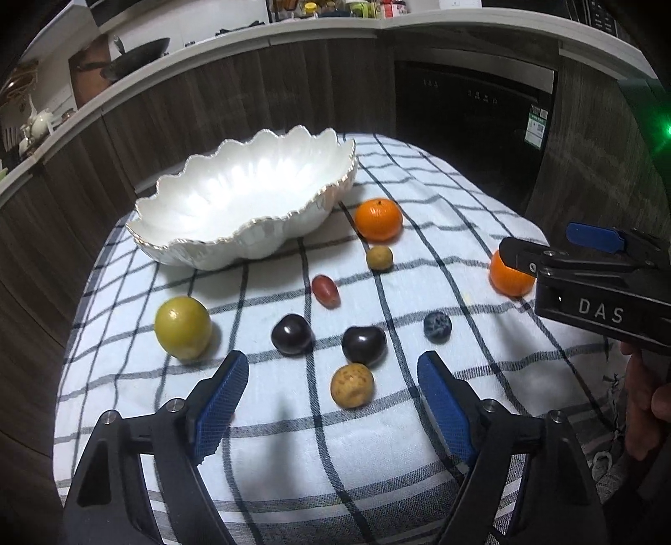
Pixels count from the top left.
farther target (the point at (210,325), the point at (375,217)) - the point at (375,217)
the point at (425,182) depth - 30.5 cm
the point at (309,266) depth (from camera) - 23.5 cm
